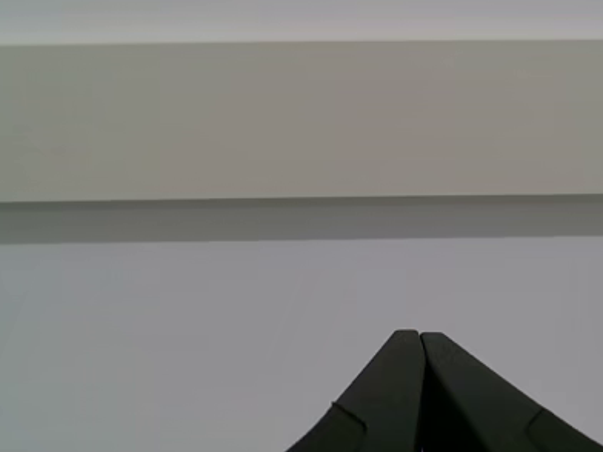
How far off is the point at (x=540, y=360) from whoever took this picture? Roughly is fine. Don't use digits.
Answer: forty-four centimetres
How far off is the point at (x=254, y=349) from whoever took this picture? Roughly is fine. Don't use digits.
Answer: forty-six centimetres
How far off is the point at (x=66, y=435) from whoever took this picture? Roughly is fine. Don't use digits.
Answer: fifty centimetres
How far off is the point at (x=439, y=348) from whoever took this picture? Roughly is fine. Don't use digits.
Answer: nine centimetres
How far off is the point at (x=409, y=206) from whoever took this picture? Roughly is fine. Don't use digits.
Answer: forty-two centimetres
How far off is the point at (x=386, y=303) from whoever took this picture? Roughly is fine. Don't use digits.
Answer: forty-four centimetres
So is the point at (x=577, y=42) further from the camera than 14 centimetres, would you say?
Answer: yes
